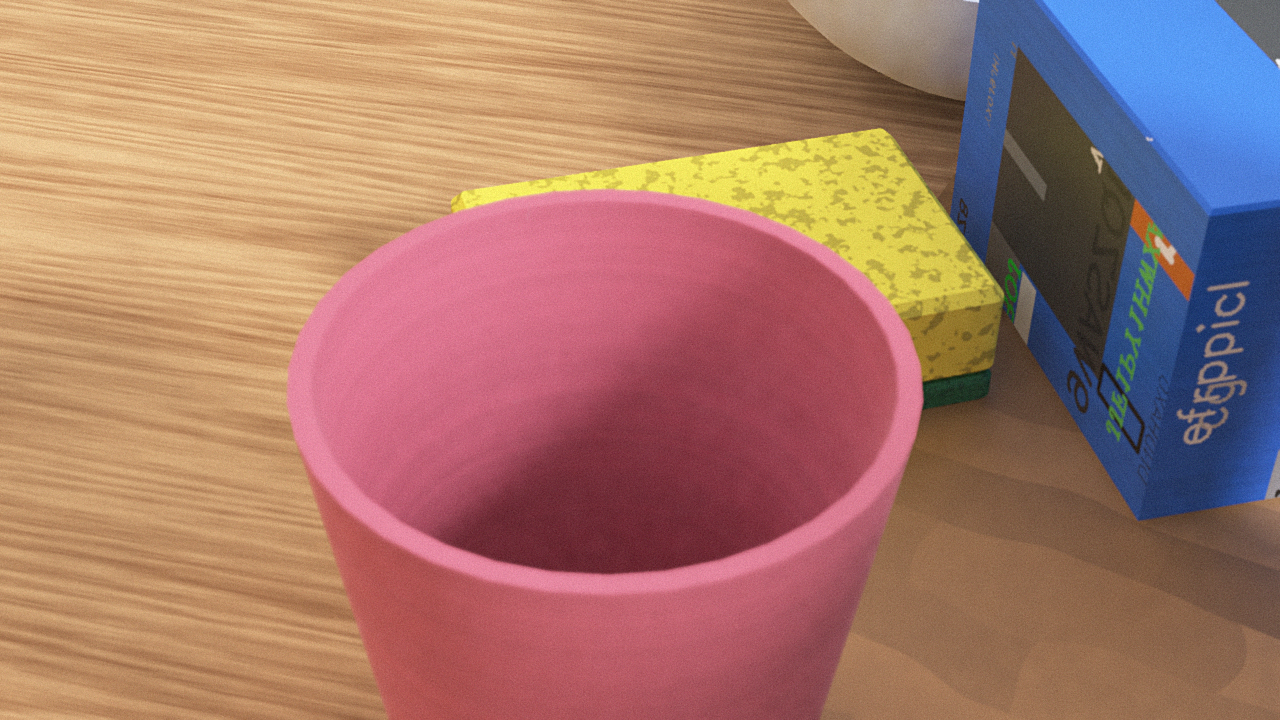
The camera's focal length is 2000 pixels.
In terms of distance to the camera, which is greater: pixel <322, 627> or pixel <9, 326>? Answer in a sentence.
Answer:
As for pixel <322, 627> and pixel <9, 326>, the farther away is pixel <9, 326>.
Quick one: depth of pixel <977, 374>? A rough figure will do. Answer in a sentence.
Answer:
Pixel <977, 374> appears at a camera distance of 14 inches.
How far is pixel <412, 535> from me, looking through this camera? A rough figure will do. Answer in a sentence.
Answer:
The camera is separated from pixel <412, 535> by 9 inches.
